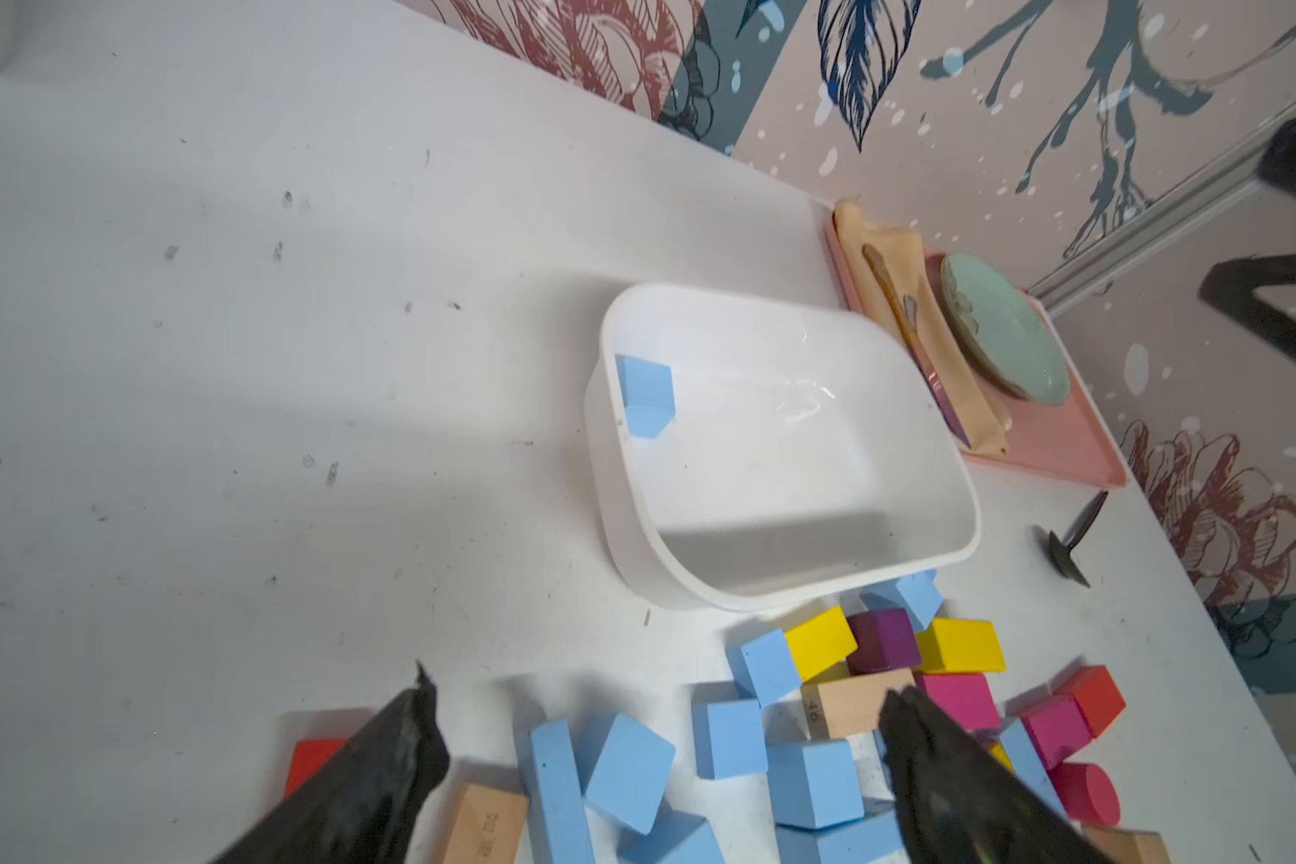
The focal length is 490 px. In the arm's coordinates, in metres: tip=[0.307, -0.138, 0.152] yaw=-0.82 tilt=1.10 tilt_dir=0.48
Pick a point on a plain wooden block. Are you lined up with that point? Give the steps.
Plain wooden block: at (491, 813)
Where the gripper would land if lowered straight down: (499, 738)
Offset right in the picture ≈ -0.003 m
Offset up in the picture ≈ -0.022 m
Picture right, in the arm's axes = (cos(yaw), sin(yaw)) = (cos(-0.82), sin(-0.82)) = (0.682, -0.731)
Picture up, in the arm's axes = (-sin(yaw), cos(yaw)) = (0.731, 0.682)
Move = offset right * picture right + offset up * picture up = -0.003 * (0.682, -0.731) + (-0.022) * (0.731, 0.682) = (-0.018, -0.013) m
New position = tip + move = (0.307, -0.138) + (-0.018, -0.013) = (0.289, -0.151) m
Length of the move = sqrt((-0.018)^2 + (-0.013)^2) = 0.022 m
Lined up (within 0.02 m)? 0.022 >= 0.02, so no
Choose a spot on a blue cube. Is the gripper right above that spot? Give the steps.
Blue cube: at (730, 740)
Where the gripper would land if lowered straight down: (499, 738)
Offset right in the picture ≈ 0.101 m
Offset up in the picture ≈ 0.000 m
Picture right, in the arm's axes = (cos(yaw), sin(yaw)) = (cos(-0.82), sin(-0.82)) = (0.682, -0.731)
Picture up, in the arm's axes = (-sin(yaw), cos(yaw)) = (0.731, 0.682)
Move = offset right * picture right + offset up * picture up = 0.101 * (0.682, -0.731) + 0.000 * (0.731, 0.682) = (0.069, -0.074) m
New position = tip + move = (0.307, -0.138) + (0.069, -0.074) = (0.376, -0.212) m
Length of the move = sqrt(0.069^2 + (-0.074)^2) = 0.101 m
Lined up (within 0.02 m)? 0.101 >= 0.02, so no
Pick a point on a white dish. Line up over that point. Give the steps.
White dish: at (798, 492)
Where the gripper would land if lowered straight down: (499, 738)
Offset right in the picture ≈ 0.176 m
Offset up in the picture ≈ 0.136 m
Picture right, in the arm's axes = (cos(yaw), sin(yaw)) = (cos(-0.82), sin(-0.82)) = (0.682, -0.731)
Picture up, in the arm's axes = (-sin(yaw), cos(yaw)) = (0.731, 0.682)
Move = offset right * picture right + offset up * picture up = 0.176 * (0.682, -0.731) + 0.136 * (0.731, 0.682) = (0.219, -0.036) m
New position = tip + move = (0.307, -0.138) + (0.219, -0.036) = (0.526, -0.174) m
Length of the move = sqrt(0.219^2 + (-0.036)^2) = 0.222 m
Lined up already (within 0.02 m)? 0.222 >= 0.02, so no
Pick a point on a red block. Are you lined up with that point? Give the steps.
Red block: at (1091, 688)
Where the gripper would land if lowered straight down: (499, 738)
Offset right in the picture ≈ 0.419 m
Offset up in the picture ≈ 0.033 m
Picture right, in the arm's axes = (cos(yaw), sin(yaw)) = (cos(-0.82), sin(-0.82)) = (0.682, -0.731)
Picture up, in the arm's axes = (-sin(yaw), cos(yaw)) = (0.731, 0.682)
Move = offset right * picture right + offset up * picture up = 0.419 * (0.682, -0.731) + 0.033 * (0.731, 0.682) = (0.310, -0.284) m
New position = tip + move = (0.307, -0.138) + (0.310, -0.284) = (0.617, -0.422) m
Length of the move = sqrt(0.310^2 + (-0.284)^2) = 0.420 m
Lined up (within 0.02 m)? 0.420 >= 0.02, so no
